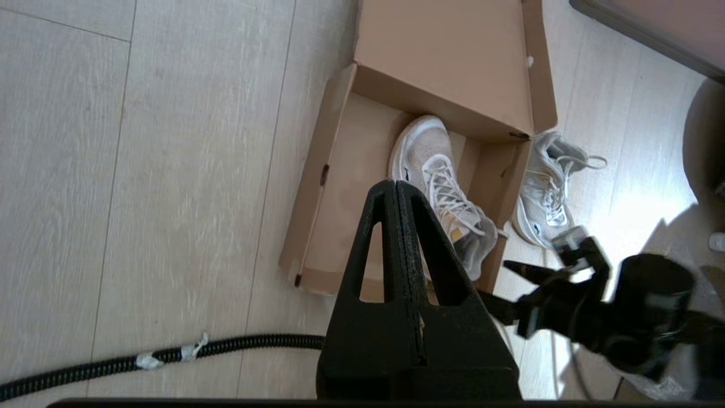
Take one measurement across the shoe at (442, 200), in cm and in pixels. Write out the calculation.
Real size ≈ 26.8 cm
Opposite edges: (405, 128), (480, 275)
Size in the image = √((480 − 405)² + (275 − 128)²) = 165 px
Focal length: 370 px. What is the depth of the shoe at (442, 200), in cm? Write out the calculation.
Depth = focal length × real size / size in the image = 370 × 26.8 / 165 = 60.1 cm
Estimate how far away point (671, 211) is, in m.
1.000
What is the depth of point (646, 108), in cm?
91.6
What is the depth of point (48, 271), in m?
0.482
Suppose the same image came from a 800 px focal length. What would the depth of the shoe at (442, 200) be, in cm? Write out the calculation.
Depth = focal length × real size / size in the image = 800 × 26.8 / 165 = 129.9 cm
